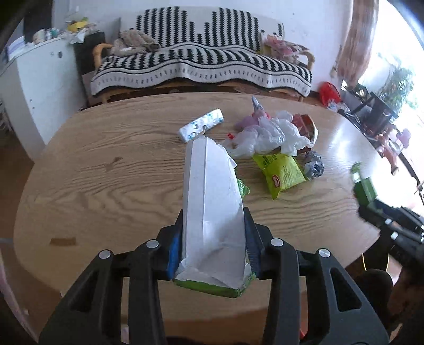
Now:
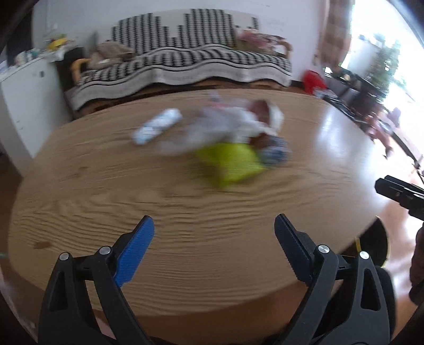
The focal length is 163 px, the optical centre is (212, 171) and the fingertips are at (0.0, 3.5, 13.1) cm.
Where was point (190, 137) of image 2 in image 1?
[245, 143]
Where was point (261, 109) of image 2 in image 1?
[300, 123]
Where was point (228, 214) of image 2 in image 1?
[279, 219]
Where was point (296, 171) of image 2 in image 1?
[328, 185]
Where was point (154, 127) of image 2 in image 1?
[199, 125]
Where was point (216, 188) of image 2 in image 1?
[269, 194]
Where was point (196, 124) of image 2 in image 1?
[250, 131]
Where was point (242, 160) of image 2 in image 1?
[293, 172]
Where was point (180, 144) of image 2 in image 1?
[234, 149]
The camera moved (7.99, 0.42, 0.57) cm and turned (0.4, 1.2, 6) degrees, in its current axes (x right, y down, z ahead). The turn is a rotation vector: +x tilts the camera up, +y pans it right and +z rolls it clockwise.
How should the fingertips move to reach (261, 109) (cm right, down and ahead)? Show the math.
Same point in image 1: (300, 123)
Lens distortion: too large to triangulate
Depth by eye ≈ 29.0 cm
Right of the camera ≈ 9.4 cm
Down from the camera ≈ -12.0 cm
Offset = (right, down, depth) - fingertips = (9.4, -12.0, 29.0) - (0.0, 3.5, 13.1) = (9.4, -15.5, 15.9) cm
Would the fingertips close on that exact spot? no
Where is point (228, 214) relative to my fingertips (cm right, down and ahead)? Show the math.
Same point in image 1: (279, 219)
Lens distortion: too large to triangulate
Depth by eye ≈ 22.1 cm
Right of the camera = (x - centre x) * depth / focal length = (228 - 212) * 22.1 / 163 = 2.2 cm
Down from the camera = (y - centre y) * depth / focal length = (214 - 171) * 22.1 / 163 = 5.8 cm
Offset = (right, down, depth) - fingertips = (2.2, 5.8, 22.1) - (0.0, 3.5, 13.1) = (2.2, 2.3, 9.0) cm
Would the fingertips close on that exact spot? no
